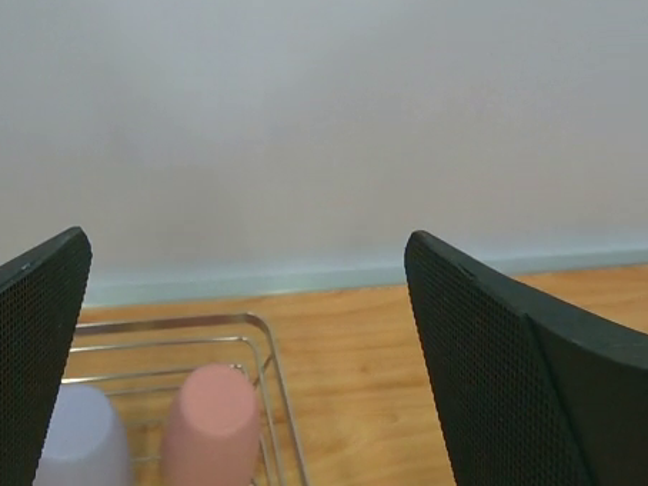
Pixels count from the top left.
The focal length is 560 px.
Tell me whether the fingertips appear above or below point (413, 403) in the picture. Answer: In the picture, the fingertips are above point (413, 403).
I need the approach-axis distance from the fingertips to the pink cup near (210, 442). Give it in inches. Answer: Estimated 0.7 inches.
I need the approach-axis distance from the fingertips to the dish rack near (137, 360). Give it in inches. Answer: Estimated 4.9 inches.
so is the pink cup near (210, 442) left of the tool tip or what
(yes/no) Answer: Yes
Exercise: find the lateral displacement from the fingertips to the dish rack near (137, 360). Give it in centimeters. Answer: Maybe 10.7 centimeters left.
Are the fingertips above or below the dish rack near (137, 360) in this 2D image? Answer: The fingertips appear above the dish rack near (137, 360) in the 2D image.
